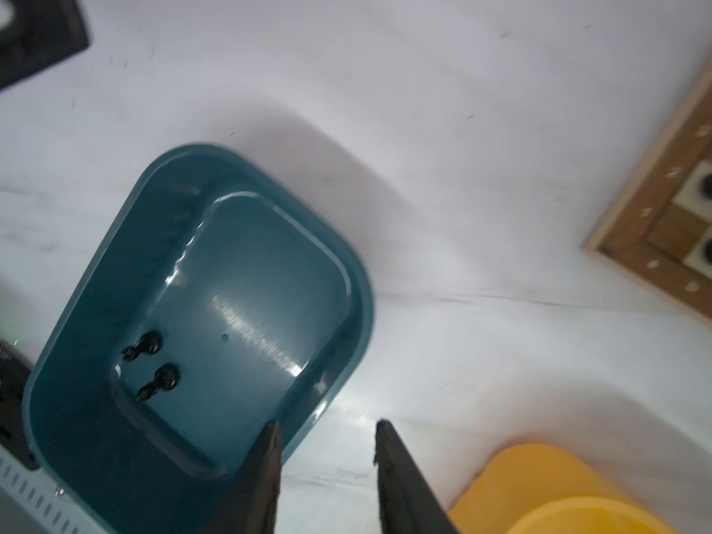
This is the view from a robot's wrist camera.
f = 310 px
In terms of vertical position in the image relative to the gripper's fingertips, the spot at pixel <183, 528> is further down.
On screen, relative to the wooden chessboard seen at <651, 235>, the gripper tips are lower.
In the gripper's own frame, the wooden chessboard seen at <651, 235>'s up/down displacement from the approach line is 1.6 cm up.
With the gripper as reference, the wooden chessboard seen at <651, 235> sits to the right.
